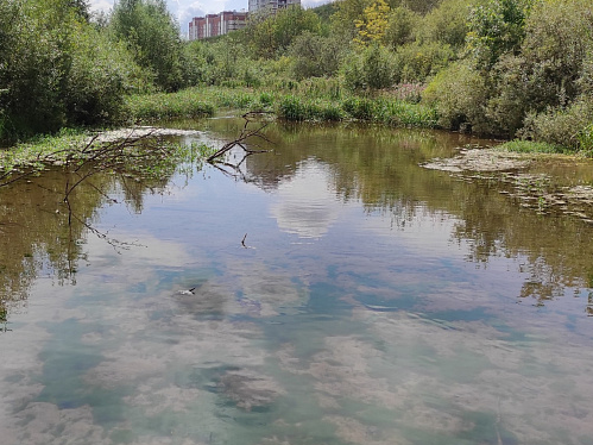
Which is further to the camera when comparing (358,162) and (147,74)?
(147,74)

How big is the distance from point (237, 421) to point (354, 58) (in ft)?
114

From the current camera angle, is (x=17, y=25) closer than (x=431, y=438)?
No

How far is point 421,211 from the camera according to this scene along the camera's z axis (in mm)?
10925

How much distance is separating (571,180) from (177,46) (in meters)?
37.1

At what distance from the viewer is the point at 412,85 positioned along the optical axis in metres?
35.1

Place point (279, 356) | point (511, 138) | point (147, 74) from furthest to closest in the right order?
1. point (147, 74)
2. point (511, 138)
3. point (279, 356)

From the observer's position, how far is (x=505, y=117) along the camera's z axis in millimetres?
21974

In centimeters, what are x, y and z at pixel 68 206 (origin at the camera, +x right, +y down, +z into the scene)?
(-409, -29, 955)

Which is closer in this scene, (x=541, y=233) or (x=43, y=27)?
(x=541, y=233)

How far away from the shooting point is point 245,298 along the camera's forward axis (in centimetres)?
630

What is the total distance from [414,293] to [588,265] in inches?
111

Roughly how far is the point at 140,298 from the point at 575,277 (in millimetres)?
5505

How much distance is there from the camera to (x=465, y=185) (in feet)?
44.7

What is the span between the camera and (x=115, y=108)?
2265 centimetres

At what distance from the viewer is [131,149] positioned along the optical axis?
17502 mm

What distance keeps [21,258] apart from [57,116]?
13.9 metres

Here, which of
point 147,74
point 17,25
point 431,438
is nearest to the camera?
point 431,438

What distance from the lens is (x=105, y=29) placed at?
39.9 m

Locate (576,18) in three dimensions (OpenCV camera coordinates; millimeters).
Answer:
(9969, -7269, 20171)

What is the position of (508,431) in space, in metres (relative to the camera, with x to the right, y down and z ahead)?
(1.53, 1.51, 4.06)

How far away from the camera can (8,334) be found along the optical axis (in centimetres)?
516

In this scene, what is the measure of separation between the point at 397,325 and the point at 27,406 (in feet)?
11.5
